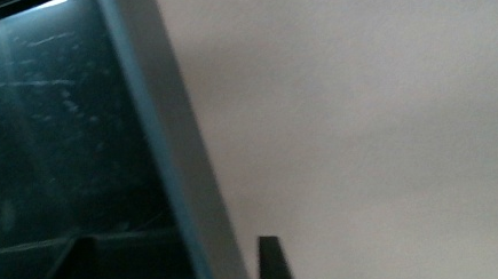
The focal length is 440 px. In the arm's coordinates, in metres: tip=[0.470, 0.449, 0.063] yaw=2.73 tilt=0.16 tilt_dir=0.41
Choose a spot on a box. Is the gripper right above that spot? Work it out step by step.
Box: pixel (147, 81)
Where the gripper would land: (195, 188)
Gap right in the picture ~ 0.003 m
Gap up in the picture ~ 0.076 m
Picture right, in the arm's axes = (cos(yaw), sin(yaw)) = (cos(2.73), sin(2.73)) = (-0.916, 0.400)
Picture up, in the arm's axes = (-sin(yaw), cos(yaw)) = (-0.400, -0.916)
Move = gap right * picture right + gap up * picture up = 0.003 * (-0.916, 0.400) + 0.076 * (-0.400, -0.916) = (-0.033, -0.068) m
New position = tip + move = (0.470, 0.449) + (-0.033, -0.068) = (0.437, 0.381) m
Length of the move = sqrt((-0.033)**2 + (-0.068)**2) = 0.076 m
Lined up (within 0.02 m)? 0.076 >= 0.02, so no
